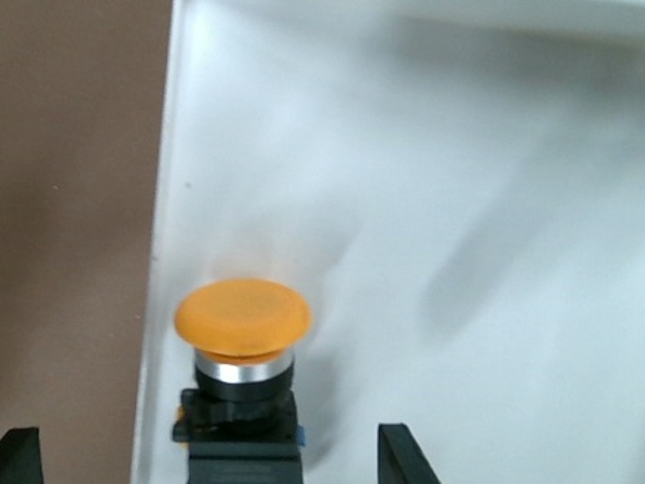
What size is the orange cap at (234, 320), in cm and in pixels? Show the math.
True size ~ 4.0 cm
Edges: (175, 320), (309, 320)
Apparent size = 309 - 175 = 134 px
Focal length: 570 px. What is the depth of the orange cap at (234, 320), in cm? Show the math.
Distance from the camera = focal length * true size / apparent size = 570 * 4.0 / 134 = 17.0 cm
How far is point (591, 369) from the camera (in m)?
0.201
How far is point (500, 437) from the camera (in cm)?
21.0
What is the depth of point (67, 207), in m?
0.400
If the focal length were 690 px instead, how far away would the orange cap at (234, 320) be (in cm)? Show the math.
Distance from the camera = focal length * true size / apparent size = 690 * 4.0 / 134 = 20.6 cm
